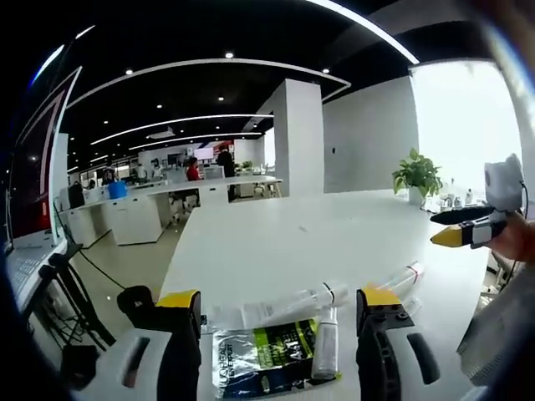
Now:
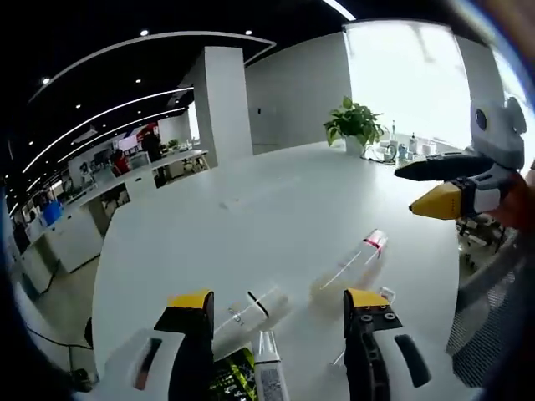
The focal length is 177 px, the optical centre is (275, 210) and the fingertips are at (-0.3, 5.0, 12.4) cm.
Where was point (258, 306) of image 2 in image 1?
[330, 293]
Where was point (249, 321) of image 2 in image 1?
[322, 301]
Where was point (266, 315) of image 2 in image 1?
[332, 301]
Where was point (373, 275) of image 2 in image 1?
[410, 292]
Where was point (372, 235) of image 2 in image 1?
[414, 265]
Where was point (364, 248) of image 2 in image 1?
[406, 272]
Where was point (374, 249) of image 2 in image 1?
[412, 273]
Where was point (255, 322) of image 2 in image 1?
[324, 303]
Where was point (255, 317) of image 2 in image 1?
[326, 299]
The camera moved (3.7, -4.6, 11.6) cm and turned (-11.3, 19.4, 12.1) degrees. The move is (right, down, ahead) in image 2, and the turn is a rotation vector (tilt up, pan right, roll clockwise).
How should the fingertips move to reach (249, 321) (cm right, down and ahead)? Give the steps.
In image 1: (322, 301)
Lens distortion: too large to triangulate
Estimated depth ≈ 17.6 cm
Right of the camera ≈ -3.0 cm
Down from the camera ≈ 12.9 cm
From the fingertips = (right, down, depth) − fingertips = (-3.0, 12.9, 17.6) − (-0.3, 5.0, 12.4) = (-2.7, 7.9, 5.2) cm
Would the fingertips close on that exact spot? no
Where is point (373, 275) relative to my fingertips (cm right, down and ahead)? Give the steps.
In image 1: (410, 292)
Lens distortion: too large to triangulate
Estimated depth ≈ 23.5 cm
Right of the camera ≈ 15.4 cm
Down from the camera ≈ 10.2 cm
From the fingertips = (right, down, depth) − fingertips = (15.4, 10.2, 23.5) − (-0.3, 5.0, 12.4) = (15.7, 5.2, 11.1) cm
Would the fingertips close on that exact spot? no
